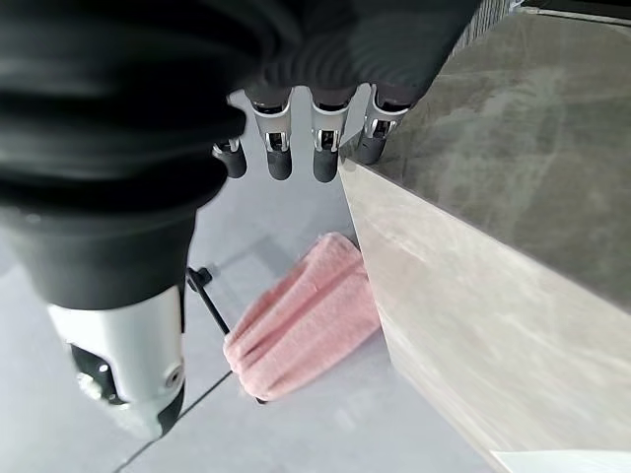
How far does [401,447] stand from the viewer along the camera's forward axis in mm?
507

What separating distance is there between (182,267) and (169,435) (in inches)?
28.20

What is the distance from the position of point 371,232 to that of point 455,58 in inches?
5.91

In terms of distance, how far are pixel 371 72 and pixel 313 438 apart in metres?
0.607

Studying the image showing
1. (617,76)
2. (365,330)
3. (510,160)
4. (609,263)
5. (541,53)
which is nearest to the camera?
(609,263)

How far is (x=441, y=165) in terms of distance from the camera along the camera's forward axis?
16.8cm

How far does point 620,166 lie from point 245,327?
1.895 feet

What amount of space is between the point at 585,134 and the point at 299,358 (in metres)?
0.545

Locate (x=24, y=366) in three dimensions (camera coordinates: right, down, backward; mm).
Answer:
(-659, 272, -732)

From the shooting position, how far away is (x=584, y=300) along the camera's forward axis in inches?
4.58

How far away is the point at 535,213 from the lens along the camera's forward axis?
0.142 m

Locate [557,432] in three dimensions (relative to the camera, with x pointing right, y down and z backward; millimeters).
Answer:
(160, 113, -192)

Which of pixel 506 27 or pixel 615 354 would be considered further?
pixel 506 27

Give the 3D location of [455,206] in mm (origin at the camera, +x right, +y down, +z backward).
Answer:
(75, -22, -151)

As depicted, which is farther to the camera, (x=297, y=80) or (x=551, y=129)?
(x=551, y=129)

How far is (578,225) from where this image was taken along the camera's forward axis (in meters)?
0.139

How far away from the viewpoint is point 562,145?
0.541 ft

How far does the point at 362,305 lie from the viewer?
1.954ft

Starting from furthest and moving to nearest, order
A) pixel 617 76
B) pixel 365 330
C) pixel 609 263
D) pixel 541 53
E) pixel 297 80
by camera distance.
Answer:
pixel 365 330 > pixel 541 53 > pixel 617 76 > pixel 609 263 > pixel 297 80

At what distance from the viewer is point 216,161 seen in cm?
7.1

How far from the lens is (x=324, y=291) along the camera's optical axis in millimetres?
597

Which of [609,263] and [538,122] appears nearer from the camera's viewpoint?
[609,263]

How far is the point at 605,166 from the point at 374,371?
499 millimetres
